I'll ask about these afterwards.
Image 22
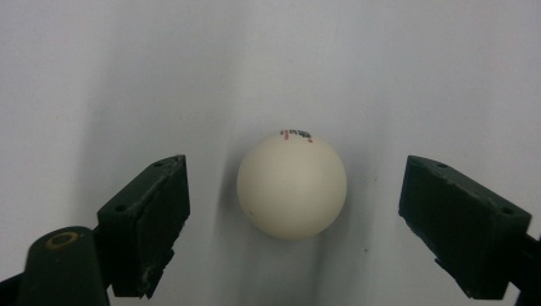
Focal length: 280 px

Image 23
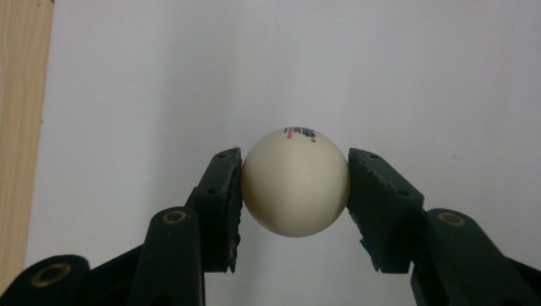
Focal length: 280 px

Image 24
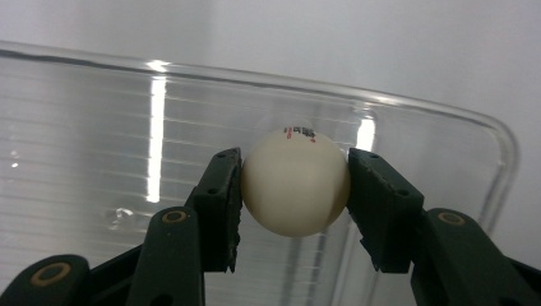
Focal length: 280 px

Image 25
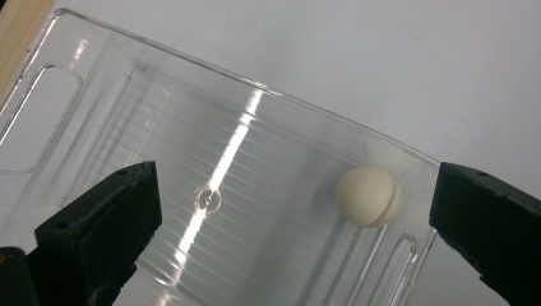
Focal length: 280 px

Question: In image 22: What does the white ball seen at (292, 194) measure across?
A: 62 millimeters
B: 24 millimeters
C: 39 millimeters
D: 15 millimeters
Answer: C

